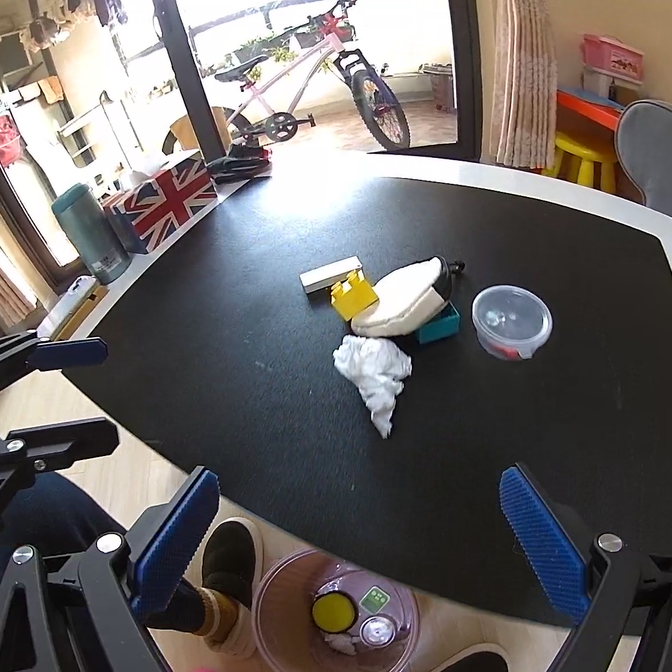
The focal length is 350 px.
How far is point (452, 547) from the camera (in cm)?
17.6
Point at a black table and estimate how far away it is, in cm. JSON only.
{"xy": [270, 373], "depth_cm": 26.9}
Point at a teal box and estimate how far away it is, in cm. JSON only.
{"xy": [441, 331], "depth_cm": 25.1}
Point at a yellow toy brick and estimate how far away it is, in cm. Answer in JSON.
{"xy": [354, 295], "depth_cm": 26.1}
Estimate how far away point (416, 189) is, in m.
0.41
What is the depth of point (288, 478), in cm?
21.6
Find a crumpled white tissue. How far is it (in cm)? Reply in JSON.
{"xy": [375, 371], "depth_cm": 22.6}
